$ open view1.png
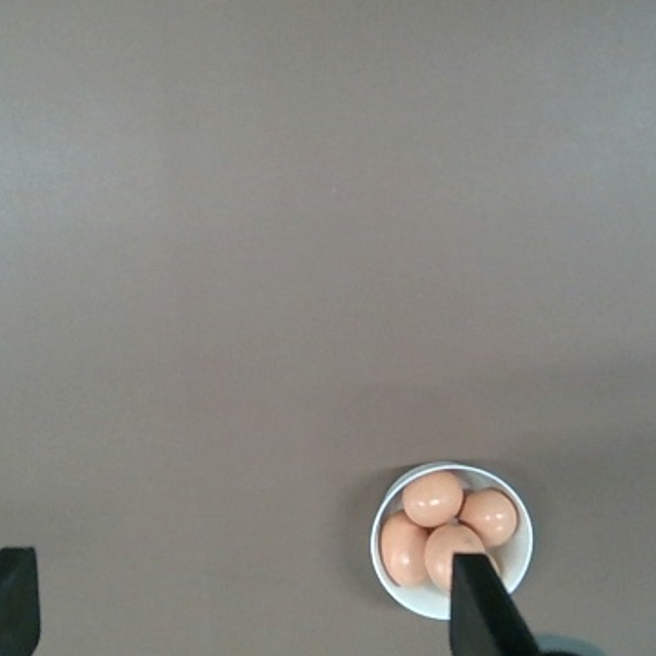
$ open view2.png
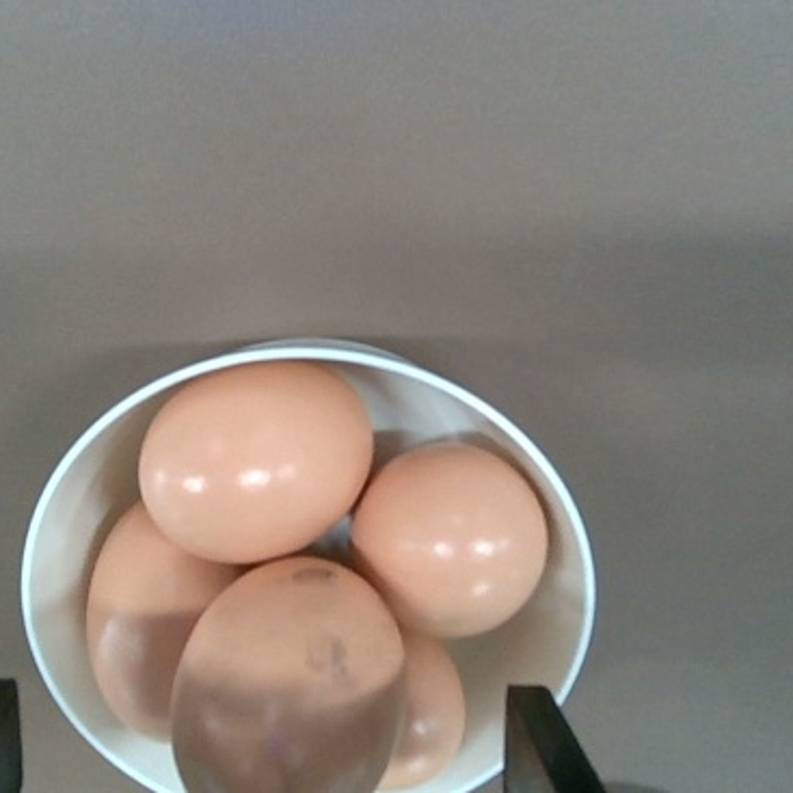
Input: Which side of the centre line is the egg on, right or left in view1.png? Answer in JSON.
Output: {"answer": "right"}
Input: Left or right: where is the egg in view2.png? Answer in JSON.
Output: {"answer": "left"}
